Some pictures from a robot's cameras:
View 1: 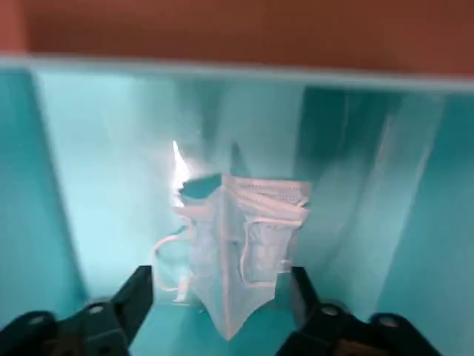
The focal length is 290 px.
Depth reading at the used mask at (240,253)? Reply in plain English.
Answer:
The photo places the used mask at (240,253) at a depth of 25.0 cm.
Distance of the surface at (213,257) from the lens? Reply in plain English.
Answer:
The distance between the lens and the surface at (213,257) is 25.6 cm.
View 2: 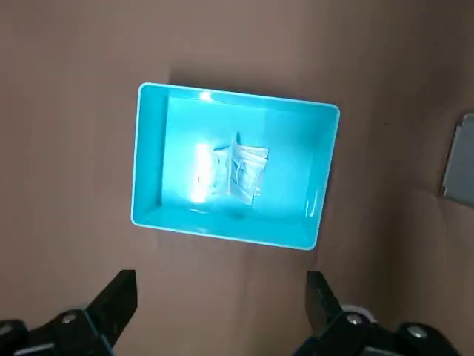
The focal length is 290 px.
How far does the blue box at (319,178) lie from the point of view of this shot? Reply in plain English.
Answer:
From the viewpoint of this photo, the blue box at (319,178) is 50.0 cm away.
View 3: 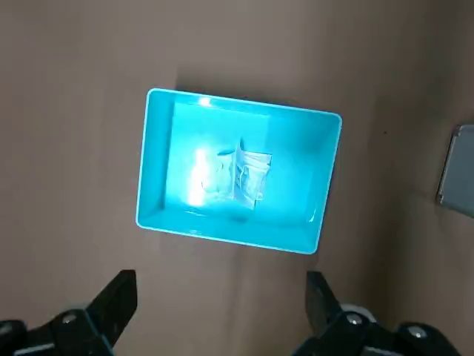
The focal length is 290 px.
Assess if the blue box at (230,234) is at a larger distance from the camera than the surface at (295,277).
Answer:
no
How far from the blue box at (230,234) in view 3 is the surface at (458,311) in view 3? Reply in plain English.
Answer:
The blue box at (230,234) in view 3 lies at a distance from the surface at (458,311) in view 3 of about 51.8 cm.
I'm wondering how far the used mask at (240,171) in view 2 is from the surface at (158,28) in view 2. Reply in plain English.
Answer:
The straight-line distance between the surface at (158,28) in view 2 and the used mask at (240,171) in view 2 is 31.0 cm.
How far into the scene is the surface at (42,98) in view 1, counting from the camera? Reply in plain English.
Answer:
The photo places the surface at (42,98) in view 1 at a depth of 21.0 cm.
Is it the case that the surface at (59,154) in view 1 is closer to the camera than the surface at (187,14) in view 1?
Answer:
no
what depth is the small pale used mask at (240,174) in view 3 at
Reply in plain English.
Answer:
The small pale used mask at (240,174) in view 3 has a depth from the camera of 57.8 cm.
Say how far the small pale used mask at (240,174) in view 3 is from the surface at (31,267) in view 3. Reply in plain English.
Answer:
The small pale used mask at (240,174) in view 3 and the surface at (31,267) in view 3 sit about 51.5 cm from each other.
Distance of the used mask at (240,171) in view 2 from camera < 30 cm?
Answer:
no
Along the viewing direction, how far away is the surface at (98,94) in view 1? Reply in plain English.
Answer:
The distance from the camera to the surface at (98,94) in view 1 comes out to 21.1 cm.
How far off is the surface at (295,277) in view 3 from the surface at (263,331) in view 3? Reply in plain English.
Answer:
The vector from the surface at (263,331) in view 3 to the surface at (295,277) in view 3 has a length of 14.6 cm.
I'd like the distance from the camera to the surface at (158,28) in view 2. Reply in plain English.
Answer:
The photo places the surface at (158,28) in view 2 at a depth of 53.4 cm.
